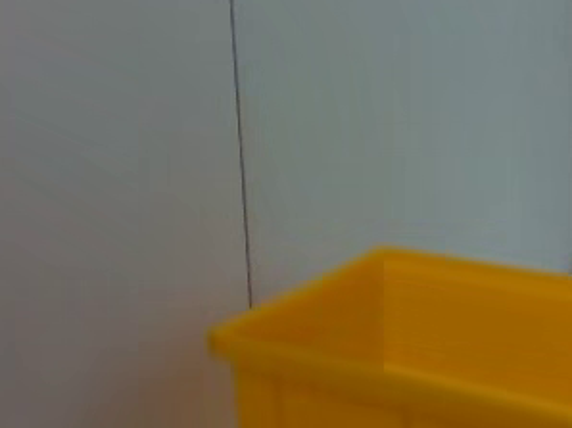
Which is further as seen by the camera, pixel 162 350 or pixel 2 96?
pixel 162 350

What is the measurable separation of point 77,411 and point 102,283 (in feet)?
0.184

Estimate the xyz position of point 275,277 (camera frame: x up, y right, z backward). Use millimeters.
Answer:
(-33, -6, -617)

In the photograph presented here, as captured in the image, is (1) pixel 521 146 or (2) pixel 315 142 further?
(1) pixel 521 146

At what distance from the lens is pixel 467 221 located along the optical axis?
77.5 cm

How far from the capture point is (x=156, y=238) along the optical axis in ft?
1.768

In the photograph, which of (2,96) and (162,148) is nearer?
(2,96)

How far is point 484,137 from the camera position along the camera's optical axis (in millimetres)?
779

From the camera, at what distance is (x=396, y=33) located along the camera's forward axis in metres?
0.681

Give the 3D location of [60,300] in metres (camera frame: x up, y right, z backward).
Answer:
(-0.037, -0.095, -0.496)

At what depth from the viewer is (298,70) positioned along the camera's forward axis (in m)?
0.609

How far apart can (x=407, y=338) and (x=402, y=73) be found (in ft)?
0.584

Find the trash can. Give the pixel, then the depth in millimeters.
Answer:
(511,417), 417 millimeters

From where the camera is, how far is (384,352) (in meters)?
0.593

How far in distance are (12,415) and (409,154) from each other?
0.315m

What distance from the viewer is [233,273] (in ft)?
1.928

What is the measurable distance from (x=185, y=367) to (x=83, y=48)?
168mm

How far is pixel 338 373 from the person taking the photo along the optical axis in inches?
18.13
